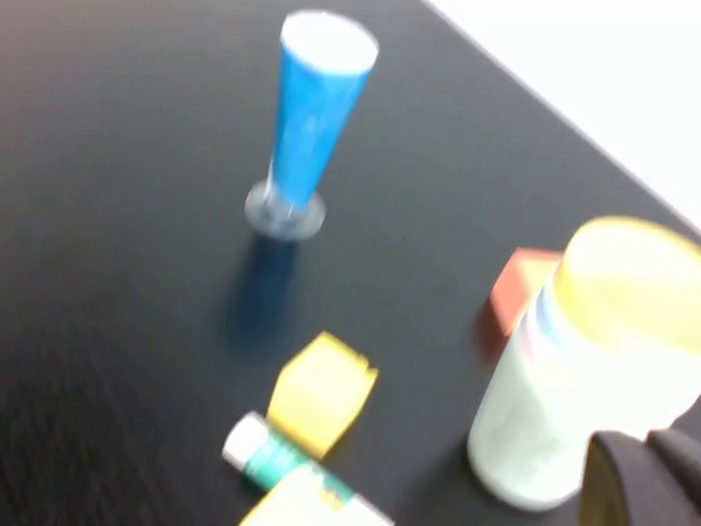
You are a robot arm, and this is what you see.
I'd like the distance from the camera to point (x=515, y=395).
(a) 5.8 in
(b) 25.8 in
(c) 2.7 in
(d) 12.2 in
(d)
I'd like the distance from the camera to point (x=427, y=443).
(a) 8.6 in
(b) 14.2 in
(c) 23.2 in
(b)
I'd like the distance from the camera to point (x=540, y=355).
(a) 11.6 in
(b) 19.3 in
(a)
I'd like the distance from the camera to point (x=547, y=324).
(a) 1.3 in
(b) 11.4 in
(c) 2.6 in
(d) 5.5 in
(b)
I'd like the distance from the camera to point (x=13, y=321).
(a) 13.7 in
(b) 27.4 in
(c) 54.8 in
(a)
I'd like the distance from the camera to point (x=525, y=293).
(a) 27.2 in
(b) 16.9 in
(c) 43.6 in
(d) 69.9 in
(b)
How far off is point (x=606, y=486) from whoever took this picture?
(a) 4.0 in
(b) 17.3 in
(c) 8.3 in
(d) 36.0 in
(a)
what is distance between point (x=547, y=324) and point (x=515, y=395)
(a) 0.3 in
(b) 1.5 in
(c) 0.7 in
(b)
